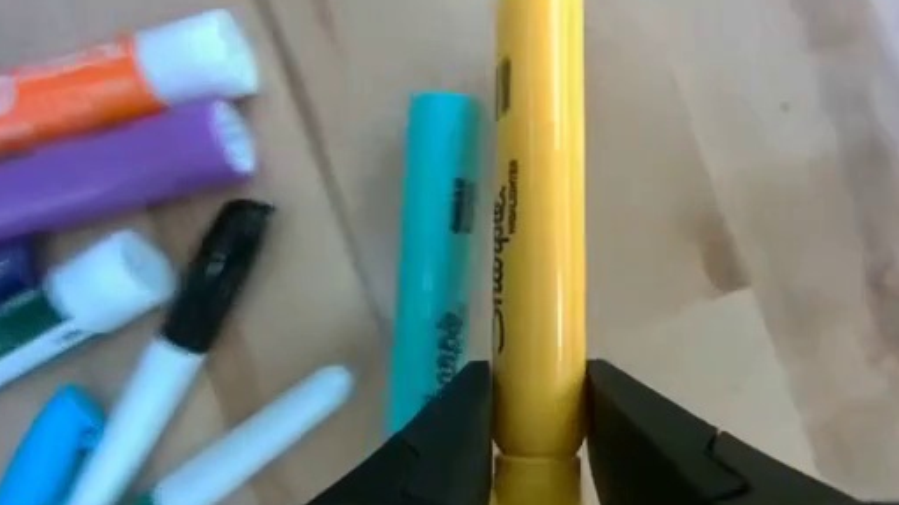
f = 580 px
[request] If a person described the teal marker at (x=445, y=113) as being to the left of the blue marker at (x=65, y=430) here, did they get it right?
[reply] no
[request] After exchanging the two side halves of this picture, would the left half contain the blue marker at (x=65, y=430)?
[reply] no
